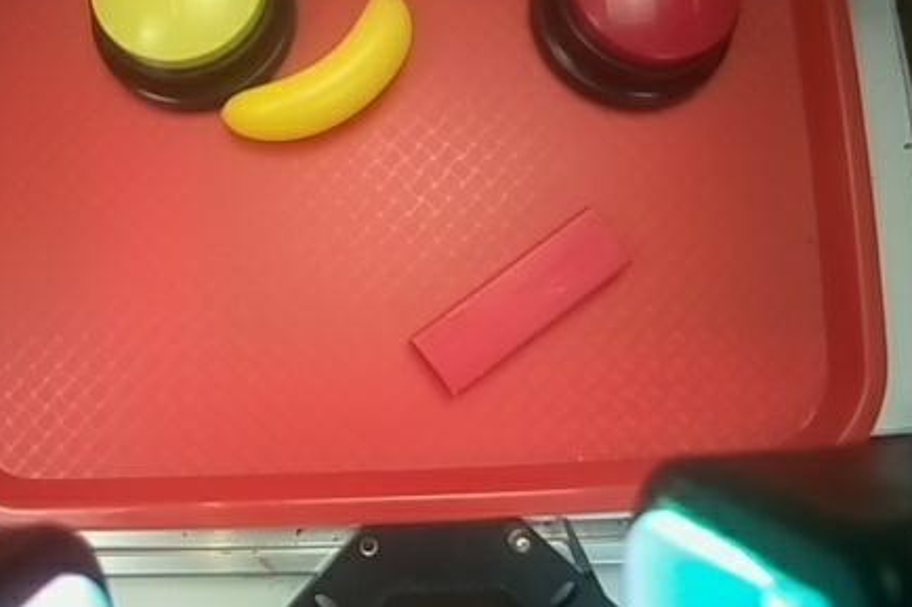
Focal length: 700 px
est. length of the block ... 93 mm
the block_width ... 28 mm
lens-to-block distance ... 280 mm
